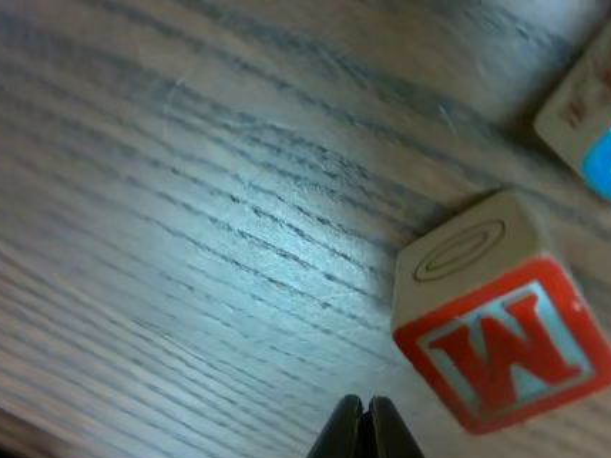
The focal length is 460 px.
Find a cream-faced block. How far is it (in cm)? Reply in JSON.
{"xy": [499, 339], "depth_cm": 7.8}
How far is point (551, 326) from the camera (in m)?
0.075
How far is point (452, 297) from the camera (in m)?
0.077
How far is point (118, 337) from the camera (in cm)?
12.9
